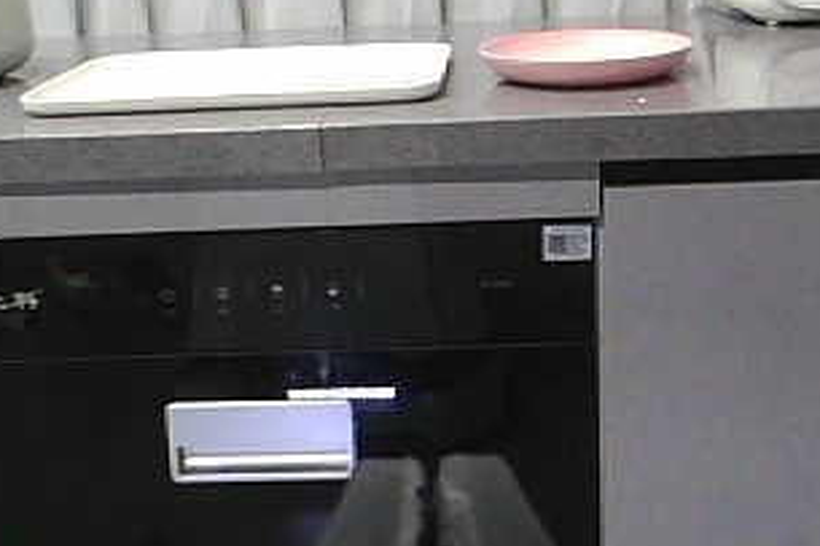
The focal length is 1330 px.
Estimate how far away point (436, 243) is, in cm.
110.7
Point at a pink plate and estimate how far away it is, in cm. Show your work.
Pixel: (530, 63)
Endpoints: (488, 60), (684, 54)
Apparent size = √((684 − 488)² + (60 − 54)²) = 196 px
Physical size ≈ 17.2 cm
Depth = focal length × physical size / apparent size = 1330 × 17.2 / 196 = 116.7 cm
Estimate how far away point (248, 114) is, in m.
1.141
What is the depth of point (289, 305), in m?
1.130
